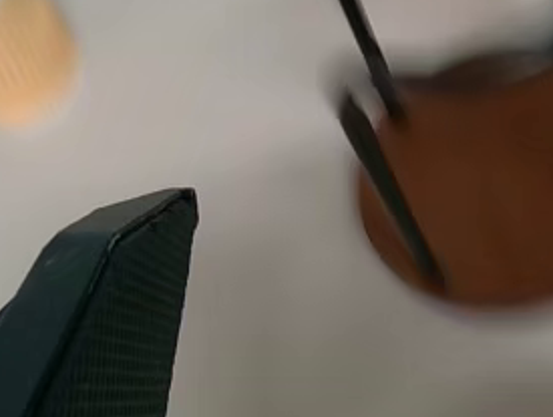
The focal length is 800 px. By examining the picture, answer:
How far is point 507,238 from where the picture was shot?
0.254m

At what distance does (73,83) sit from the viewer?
361 mm

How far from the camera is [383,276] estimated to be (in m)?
0.271

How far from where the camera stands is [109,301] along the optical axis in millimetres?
75

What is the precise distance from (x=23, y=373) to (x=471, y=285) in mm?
205

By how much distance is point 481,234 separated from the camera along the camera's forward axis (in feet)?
0.846

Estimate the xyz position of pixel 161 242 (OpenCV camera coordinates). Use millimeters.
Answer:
(-13, 4, 91)

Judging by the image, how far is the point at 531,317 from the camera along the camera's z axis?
9.84 inches

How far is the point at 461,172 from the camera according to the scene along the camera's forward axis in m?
0.269

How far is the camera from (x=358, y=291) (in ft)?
0.891

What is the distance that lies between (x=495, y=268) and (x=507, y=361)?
29mm

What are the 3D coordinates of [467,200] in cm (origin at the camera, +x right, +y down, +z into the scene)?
(6.5, -0.3, 26.5)

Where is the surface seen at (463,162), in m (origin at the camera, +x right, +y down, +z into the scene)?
(0.065, -0.016, 0.271)

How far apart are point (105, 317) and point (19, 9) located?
0.278m

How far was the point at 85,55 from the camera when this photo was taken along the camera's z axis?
36.6 centimetres
